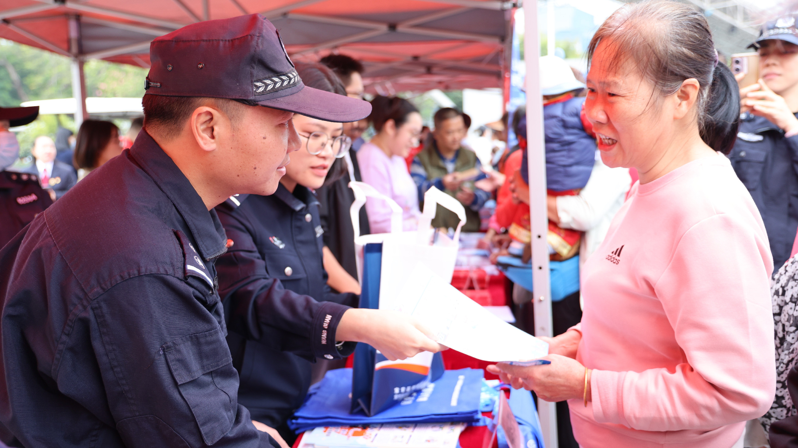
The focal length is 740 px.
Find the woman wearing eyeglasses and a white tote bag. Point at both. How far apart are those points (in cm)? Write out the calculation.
Woman wearing eyeglasses: at (295, 277), depth ≈ 130.3 cm
White tote bag: at (407, 241), depth ≈ 125.4 cm
Gap across the image ≈ 20.6 cm
Depth gap = 130.3 - 125.4 = 4.9 cm
Straight-line distance = sqrt(gap across the image^2 + depth gap^2) = sqrt(20.6^2 + 4.9^2) = 21.2 cm
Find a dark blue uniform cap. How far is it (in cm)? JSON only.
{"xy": [240, 68], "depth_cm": 87.5}
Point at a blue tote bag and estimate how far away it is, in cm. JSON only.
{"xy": [376, 367], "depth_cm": 120.8}
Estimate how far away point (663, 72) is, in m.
0.977
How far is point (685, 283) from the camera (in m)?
0.926
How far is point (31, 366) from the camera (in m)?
0.851
